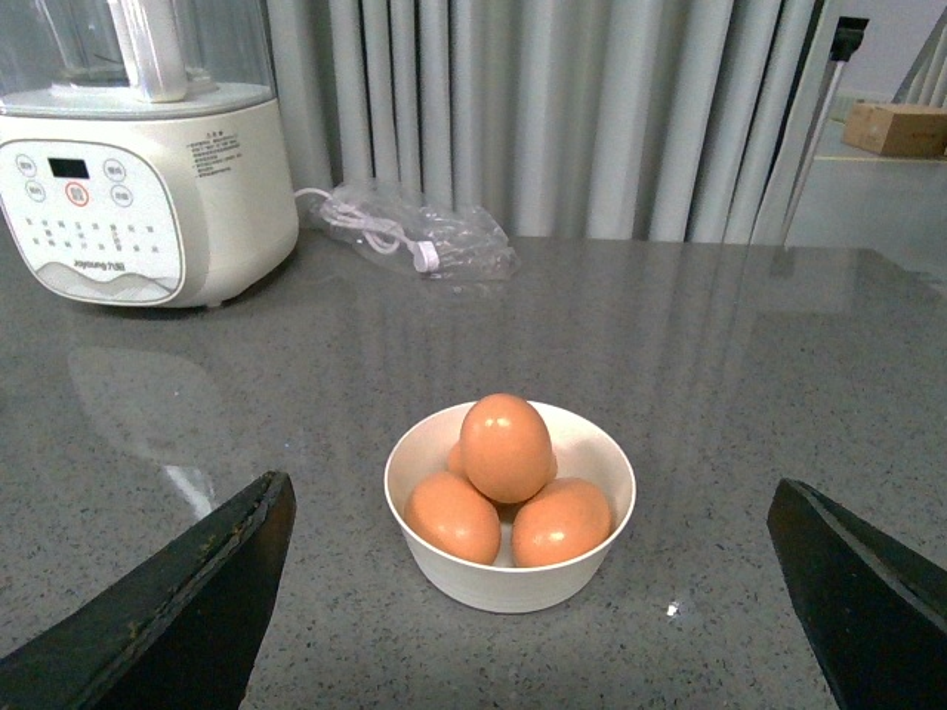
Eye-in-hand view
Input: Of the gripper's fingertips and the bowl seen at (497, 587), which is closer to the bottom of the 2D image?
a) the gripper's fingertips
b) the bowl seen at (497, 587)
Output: b
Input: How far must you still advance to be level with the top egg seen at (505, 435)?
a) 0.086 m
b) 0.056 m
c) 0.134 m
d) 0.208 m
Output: c
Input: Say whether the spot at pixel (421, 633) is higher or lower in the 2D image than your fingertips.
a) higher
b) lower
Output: b
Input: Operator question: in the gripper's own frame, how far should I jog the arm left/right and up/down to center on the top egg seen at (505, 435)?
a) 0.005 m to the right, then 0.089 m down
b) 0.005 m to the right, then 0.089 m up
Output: a
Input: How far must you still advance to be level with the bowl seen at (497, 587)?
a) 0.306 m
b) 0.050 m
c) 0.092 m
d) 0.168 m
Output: c
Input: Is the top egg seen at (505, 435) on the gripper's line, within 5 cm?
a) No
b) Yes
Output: a
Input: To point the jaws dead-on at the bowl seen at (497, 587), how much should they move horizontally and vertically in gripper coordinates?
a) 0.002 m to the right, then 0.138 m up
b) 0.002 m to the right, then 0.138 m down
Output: b
